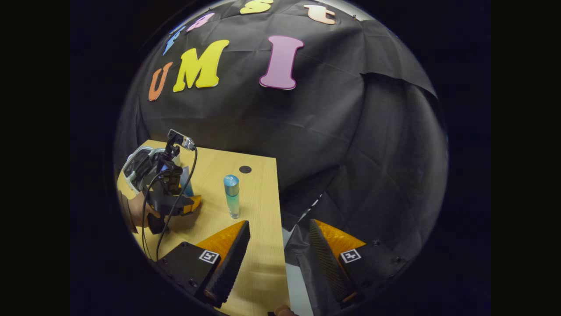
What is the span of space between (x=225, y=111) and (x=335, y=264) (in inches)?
29.24

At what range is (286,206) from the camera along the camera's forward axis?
3.476 ft

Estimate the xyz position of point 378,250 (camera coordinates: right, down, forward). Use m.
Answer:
(0.065, 0.059, 0.062)

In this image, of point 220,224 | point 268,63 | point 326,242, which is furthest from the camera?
point 268,63

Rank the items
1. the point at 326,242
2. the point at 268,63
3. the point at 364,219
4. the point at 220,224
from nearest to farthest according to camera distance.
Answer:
the point at 326,242
the point at 220,224
the point at 268,63
the point at 364,219

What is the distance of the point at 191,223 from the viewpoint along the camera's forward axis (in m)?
0.343

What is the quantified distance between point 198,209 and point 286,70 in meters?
0.728

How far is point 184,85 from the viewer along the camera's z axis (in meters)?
0.507

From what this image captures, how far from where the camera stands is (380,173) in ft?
1.849

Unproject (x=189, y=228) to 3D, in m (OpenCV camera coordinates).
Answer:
(-0.253, 0.186, 0.324)

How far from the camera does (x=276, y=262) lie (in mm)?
306

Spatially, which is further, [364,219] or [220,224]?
[364,219]

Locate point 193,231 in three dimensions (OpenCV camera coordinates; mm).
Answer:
(-236, 193, 321)

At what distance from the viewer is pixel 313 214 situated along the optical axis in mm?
1083

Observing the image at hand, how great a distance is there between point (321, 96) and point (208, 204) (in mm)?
728

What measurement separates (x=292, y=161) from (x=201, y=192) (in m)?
0.525

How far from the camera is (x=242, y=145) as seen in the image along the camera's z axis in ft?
2.437

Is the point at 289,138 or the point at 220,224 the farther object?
the point at 289,138

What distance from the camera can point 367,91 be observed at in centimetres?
58.0

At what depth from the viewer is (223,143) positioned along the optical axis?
0.730 meters

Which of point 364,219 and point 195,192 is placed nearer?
point 195,192

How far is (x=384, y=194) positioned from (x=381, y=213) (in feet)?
0.341

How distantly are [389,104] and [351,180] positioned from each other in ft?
1.708
